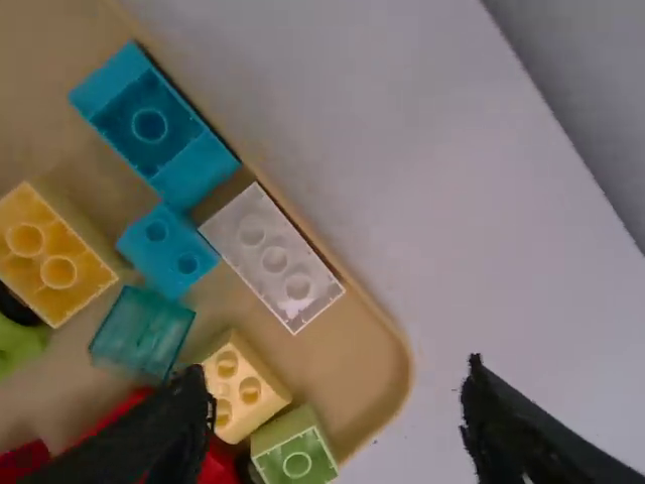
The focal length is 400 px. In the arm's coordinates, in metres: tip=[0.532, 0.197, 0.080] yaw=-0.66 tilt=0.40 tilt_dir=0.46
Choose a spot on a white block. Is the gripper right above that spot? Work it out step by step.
White block: at (270, 259)
Spot straight below the gripper: (297, 302)
Offset right in the picture ≈ -0.012 m
Offset up in the picture ≈ 0.020 m
Picture right, in the arm's axes = (cos(yaw), sin(yaw)) = (cos(-0.66), sin(-0.66)) = (0.790, -0.613)
Picture up, in the arm's axes = (-sin(yaw), cos(yaw)) = (0.613, 0.790)
Move = offset right × picture right + offset up × picture up = -0.012 × (0.790, -0.613) + 0.020 × (0.613, 0.790) = (0.003, 0.023) m
New position = tip + move = (0.532, 0.197) + (0.003, 0.023) = (0.535, 0.220) m
Distance to move = √(0.003² + 0.023²) = 0.023 m
Lined up (within 0.02 m)? 0.023 ≥ 0.02, so no
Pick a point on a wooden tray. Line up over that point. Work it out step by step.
Wooden tray: at (388, 404)
Spot straight below the gripper: (297, 302)
Offset right in the picture ≈ 0.048 m
Offset up in the picture ≈ -0.060 m
Picture right, in the arm's axes = (cos(yaw), sin(yaw)) = (cos(-0.66), sin(-0.66)) = (0.790, -0.613)
Picture up, in the arm's axes = (-sin(yaw), cos(yaw)) = (0.613, 0.790)
Move = offset right × picture right + offset up × picture up = 0.048 × (0.790, -0.613) + (-0.060) × (0.613, 0.790) = (0.001, -0.077) m
New position = tip + move = (0.532, 0.197) + (0.001, -0.077) = (0.533, 0.120) m
Distance to move = √(0.001² + (-0.077)²) = 0.077 m
Lined up before the move (within 0.02 m)? 0.077 ≥ 0.02, so no
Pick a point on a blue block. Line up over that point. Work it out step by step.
Blue block: at (157, 131)
Spot straight below the gripper: (297, 302)
Offset right in the picture ≈ -0.056 m
Offset up in the picture ≈ 0.073 m
Picture right, in the arm's axes = (cos(yaw), sin(yaw)) = (cos(-0.66), sin(-0.66)) = (0.790, -0.613)
Picture up, in the arm's axes = (-sin(yaw), cos(yaw)) = (0.613, 0.790)
Move = offset right × picture right + offset up × picture up = -0.056 × (0.790, -0.613) + 0.073 × (0.613, 0.790) = (0.001, 0.092) m
New position = tip + move = (0.532, 0.197) + (0.001, 0.092) = (0.533, 0.289) m
Distance to move = √(0.001² + 0.092²) = 0.092 m
Lined up before the move (within 0.02 m)? 0.092 ≥ 0.02, so no
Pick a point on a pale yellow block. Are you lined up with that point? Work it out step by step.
Pale yellow block: at (242, 387)
Spot straight below the gripper: (297, 302)
Offset right in the picture ≈ -0.026 m
Offset up in the picture ≈ -0.037 m
Picture right, in the arm's axes = (cos(yaw), sin(yaw)) = (cos(-0.66), sin(-0.66)) = (0.790, -0.613)
Picture up, in the arm's axes = (-sin(yaw), cos(yaw)) = (0.613, 0.790)
Move = offset right × picture right + offset up × picture up = -0.026 × (0.790, -0.613) + (-0.037) × (0.613, 0.790) = (-0.043, -0.013) m
New position = tip + move = (0.532, 0.197) + (-0.043, -0.013) = (0.489, 0.184) m
Distance to move = √((-0.043)² + (-0.013)²) = 0.045 m
Lined up (within 0.02 m)? 0.045 ≥ 0.02, so no
